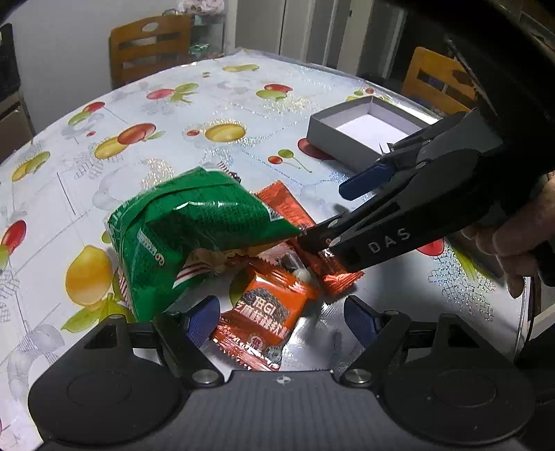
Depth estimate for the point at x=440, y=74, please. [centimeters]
around 70.9 cm

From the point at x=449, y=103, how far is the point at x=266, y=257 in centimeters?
around 101.1 cm

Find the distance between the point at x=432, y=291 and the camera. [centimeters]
around 20.5 cm

